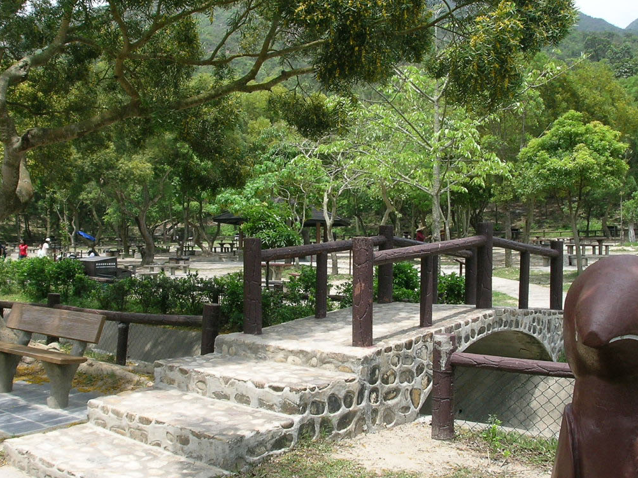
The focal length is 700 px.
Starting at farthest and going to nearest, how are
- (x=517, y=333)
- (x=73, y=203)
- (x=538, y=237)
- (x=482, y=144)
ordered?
1. (x=538, y=237)
2. (x=73, y=203)
3. (x=482, y=144)
4. (x=517, y=333)

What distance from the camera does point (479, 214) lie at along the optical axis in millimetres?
34369

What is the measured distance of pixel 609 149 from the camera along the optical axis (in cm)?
2154

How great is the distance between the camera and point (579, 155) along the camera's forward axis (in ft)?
67.8

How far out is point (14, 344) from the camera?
282 inches

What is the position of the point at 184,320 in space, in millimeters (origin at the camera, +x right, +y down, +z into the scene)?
(-1444, 876, 7523)

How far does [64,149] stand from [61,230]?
3217 centimetres

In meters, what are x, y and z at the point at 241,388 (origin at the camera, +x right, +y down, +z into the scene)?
(-0.62, 1.20, 5.57)

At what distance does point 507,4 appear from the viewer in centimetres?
760

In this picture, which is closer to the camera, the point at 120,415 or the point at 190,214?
the point at 120,415

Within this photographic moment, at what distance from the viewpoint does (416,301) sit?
31.2 ft

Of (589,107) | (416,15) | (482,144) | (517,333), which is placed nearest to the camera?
(416,15)

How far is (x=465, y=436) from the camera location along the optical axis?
564 centimetres

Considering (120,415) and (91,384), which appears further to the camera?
(91,384)

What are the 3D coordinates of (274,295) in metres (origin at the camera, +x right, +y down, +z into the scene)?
(-0.60, 0.77, 9.53)

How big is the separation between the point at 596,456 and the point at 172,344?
24.2 ft

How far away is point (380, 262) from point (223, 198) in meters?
19.2

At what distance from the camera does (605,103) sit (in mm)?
31798

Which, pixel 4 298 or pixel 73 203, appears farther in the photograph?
pixel 73 203

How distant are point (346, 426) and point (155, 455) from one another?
5.11 feet

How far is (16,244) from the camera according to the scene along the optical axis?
45.3 m

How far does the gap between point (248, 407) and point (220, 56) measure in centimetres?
616

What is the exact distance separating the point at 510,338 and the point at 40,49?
307 inches
